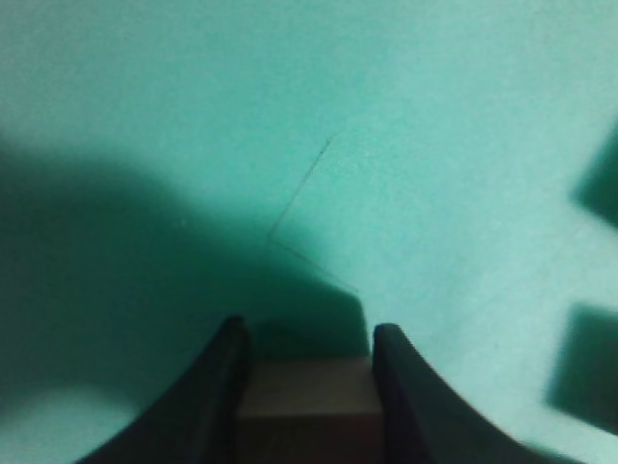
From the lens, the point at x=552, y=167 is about 0.125 m away.
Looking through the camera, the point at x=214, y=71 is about 0.115 m away.
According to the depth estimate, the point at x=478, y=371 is 0.135 m from the camera.
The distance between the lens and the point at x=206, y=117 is 0.117 m.
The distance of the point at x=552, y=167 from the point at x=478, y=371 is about 0.058 m.
